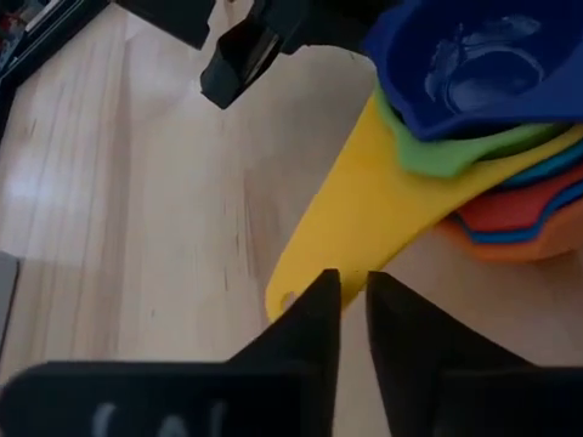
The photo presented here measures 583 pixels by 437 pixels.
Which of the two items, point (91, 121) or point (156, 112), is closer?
point (156, 112)

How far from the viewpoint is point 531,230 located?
9.3 centimetres

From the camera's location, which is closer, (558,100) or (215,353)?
(558,100)

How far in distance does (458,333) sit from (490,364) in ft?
0.03

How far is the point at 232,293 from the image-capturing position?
218mm

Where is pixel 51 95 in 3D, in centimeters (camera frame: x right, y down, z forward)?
(-29.7, -15.3, 51.0)

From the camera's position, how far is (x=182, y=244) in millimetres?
257

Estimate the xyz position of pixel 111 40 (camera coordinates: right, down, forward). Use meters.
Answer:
(-0.207, -0.205, 0.469)

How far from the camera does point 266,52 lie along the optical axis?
0.661 feet

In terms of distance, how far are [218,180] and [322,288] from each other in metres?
0.18

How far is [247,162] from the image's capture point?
0.25 m

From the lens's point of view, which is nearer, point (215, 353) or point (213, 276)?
point (215, 353)

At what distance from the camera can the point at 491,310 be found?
141mm

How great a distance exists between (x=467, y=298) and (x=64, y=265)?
315mm

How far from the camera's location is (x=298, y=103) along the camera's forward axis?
0.800ft

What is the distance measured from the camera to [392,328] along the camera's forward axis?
0.08 meters

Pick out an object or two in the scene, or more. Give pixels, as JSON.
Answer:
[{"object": "yellow handle", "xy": [338, 231]}]

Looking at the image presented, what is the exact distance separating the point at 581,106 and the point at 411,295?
5.1 cm
